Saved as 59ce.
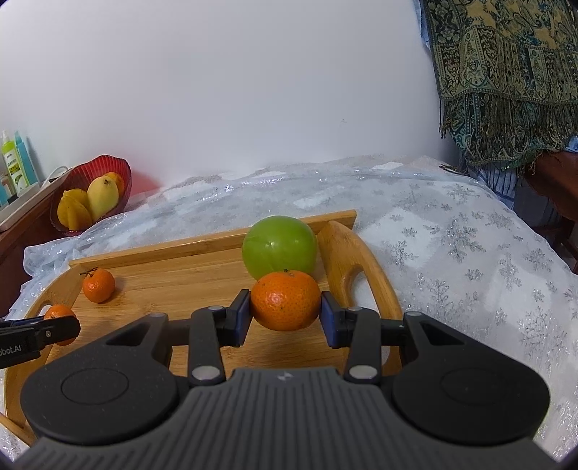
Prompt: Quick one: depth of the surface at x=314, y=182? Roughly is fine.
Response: approximately 425 mm

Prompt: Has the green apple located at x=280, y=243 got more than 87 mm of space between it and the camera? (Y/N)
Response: Y

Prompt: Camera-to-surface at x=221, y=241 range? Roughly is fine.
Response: approximately 277 mm

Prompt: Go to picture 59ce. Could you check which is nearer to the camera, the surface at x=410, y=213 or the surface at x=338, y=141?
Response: the surface at x=410, y=213

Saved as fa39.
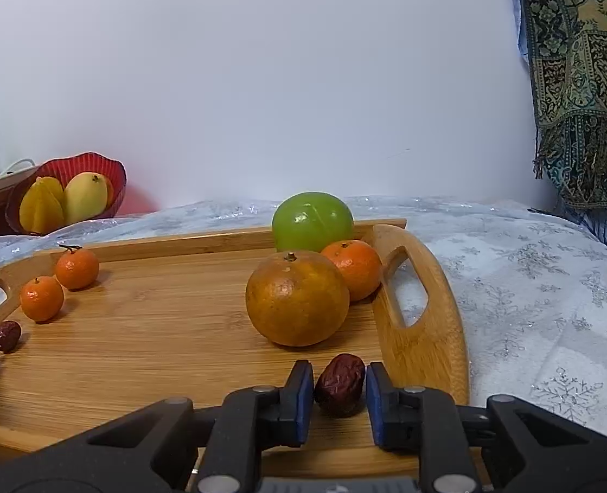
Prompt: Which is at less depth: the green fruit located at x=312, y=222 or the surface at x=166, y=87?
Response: the green fruit located at x=312, y=222

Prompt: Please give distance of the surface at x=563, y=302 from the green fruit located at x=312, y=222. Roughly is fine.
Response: approximately 185 mm

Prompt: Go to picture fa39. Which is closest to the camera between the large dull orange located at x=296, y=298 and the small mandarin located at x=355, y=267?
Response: the large dull orange

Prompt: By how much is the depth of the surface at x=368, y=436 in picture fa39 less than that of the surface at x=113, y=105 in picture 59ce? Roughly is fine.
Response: 367 mm

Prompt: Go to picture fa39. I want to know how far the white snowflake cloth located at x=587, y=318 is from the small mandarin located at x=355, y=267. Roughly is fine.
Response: approximately 161 mm

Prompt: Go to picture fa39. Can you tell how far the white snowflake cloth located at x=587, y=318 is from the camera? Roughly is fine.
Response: approximately 216 mm

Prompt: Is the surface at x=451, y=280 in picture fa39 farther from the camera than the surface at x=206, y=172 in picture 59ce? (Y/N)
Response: N

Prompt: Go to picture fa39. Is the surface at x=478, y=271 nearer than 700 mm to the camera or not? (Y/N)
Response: Y

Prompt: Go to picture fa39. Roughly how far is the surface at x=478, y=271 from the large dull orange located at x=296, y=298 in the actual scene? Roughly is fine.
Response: approximately 175 mm

